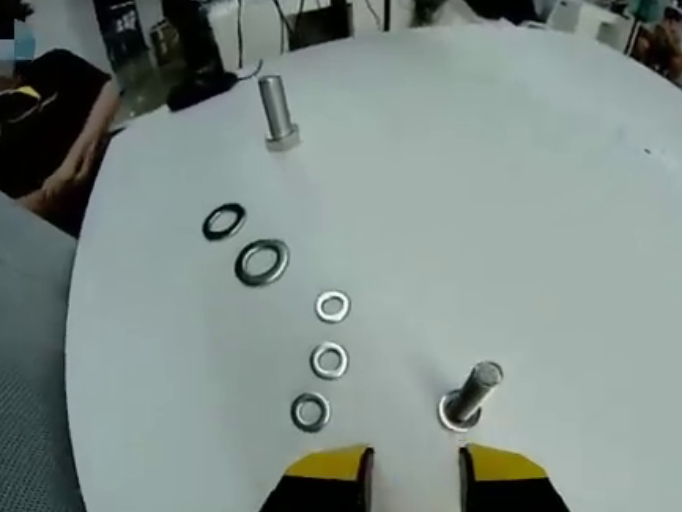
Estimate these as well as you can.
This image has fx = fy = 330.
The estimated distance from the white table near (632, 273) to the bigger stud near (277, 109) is 303 mm.
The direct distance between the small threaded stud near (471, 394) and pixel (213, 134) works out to 362 mm.
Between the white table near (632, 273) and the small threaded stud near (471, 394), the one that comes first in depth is the small threaded stud.
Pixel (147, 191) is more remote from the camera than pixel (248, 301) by 106 mm.
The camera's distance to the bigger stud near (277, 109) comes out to 264 mm.
